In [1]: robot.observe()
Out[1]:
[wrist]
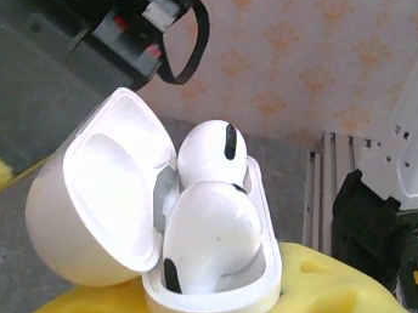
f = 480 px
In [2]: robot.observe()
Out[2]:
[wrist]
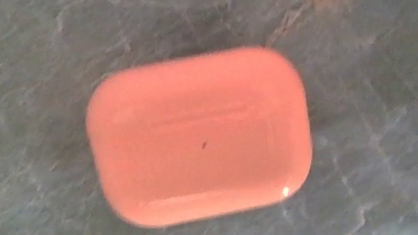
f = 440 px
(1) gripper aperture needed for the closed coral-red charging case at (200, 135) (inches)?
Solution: 2.3 inches.
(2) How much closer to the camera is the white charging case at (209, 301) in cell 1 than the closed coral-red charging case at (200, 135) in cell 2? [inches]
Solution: 1.8 inches.
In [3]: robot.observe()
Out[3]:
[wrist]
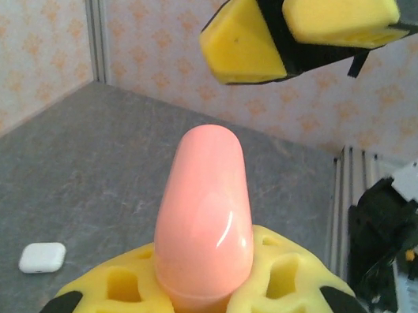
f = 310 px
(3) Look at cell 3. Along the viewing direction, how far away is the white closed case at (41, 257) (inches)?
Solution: 17.7 inches.
